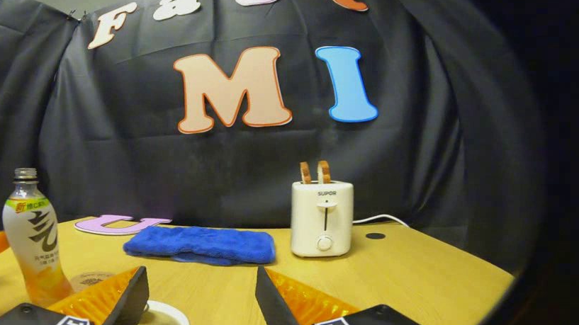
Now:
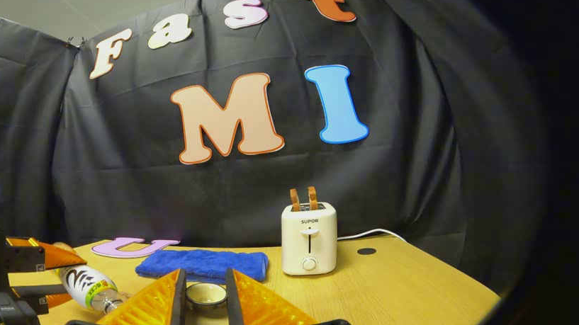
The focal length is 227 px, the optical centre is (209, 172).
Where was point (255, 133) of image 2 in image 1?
[262, 105]
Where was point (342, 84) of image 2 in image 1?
[353, 65]
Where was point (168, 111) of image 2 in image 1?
[169, 79]
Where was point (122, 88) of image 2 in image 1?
[122, 57]
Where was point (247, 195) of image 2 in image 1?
[249, 171]
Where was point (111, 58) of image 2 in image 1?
[113, 29]
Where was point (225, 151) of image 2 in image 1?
[228, 122]
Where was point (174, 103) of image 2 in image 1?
[177, 71]
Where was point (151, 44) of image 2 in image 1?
[156, 16]
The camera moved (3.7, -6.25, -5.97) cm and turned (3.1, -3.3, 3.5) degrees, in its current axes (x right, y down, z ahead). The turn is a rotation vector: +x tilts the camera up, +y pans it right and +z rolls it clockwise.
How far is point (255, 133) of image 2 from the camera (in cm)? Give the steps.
In image 1: (262, 105)
Lens distortion: too large to triangulate
Depth ≈ 73.0 cm
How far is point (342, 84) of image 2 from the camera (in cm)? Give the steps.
In image 1: (353, 65)
Lens distortion: too large to triangulate
Depth ≈ 62.8 cm
